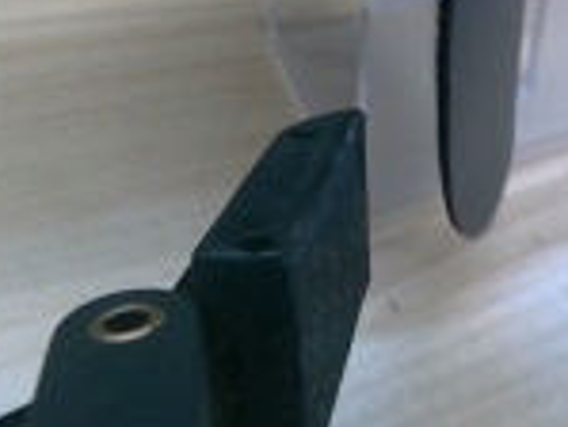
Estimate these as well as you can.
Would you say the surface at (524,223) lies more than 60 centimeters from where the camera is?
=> no
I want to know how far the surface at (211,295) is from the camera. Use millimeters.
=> 80
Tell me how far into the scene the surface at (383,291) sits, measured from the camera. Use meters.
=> 0.241
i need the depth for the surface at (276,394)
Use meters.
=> 0.083
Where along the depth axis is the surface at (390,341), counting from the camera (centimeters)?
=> 23.3
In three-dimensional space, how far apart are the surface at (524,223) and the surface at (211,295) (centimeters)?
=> 19.0
